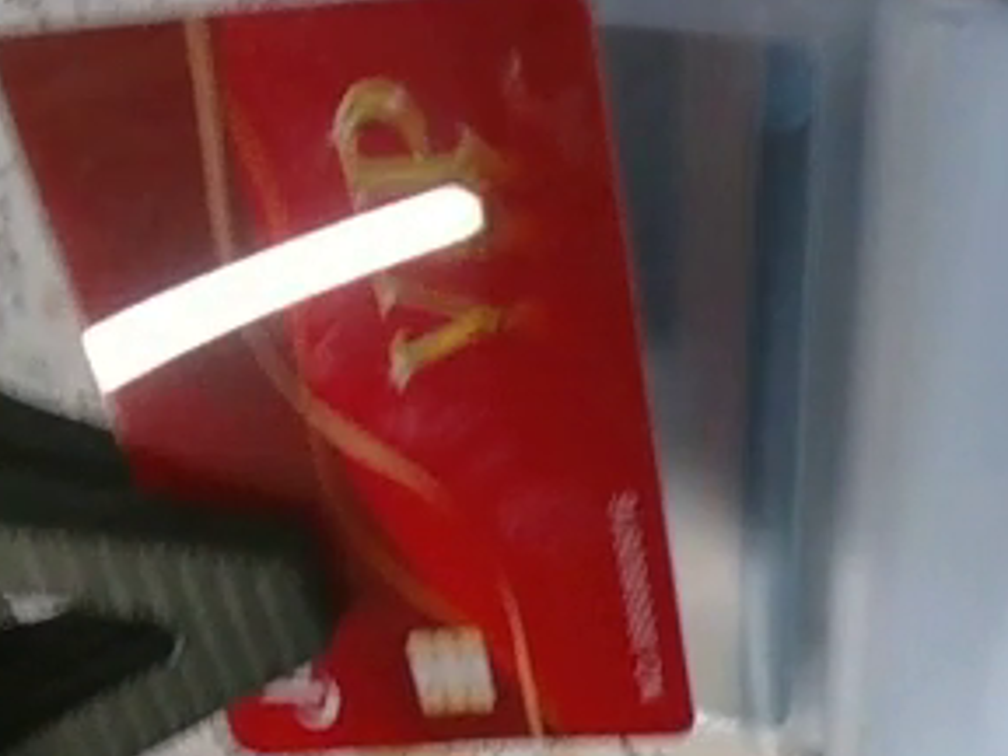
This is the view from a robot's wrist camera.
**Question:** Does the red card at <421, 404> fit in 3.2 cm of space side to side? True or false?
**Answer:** False

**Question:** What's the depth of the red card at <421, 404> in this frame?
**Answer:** 14.7 cm

